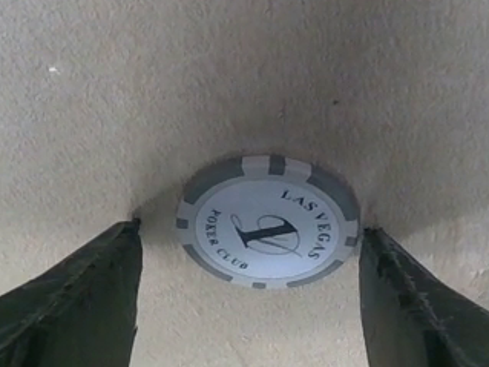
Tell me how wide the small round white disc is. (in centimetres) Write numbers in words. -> Four centimetres
